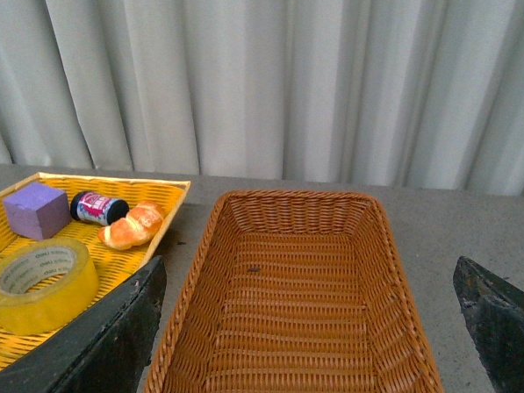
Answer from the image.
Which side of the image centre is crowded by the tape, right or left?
Left.
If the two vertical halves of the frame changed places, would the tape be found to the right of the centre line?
Yes.
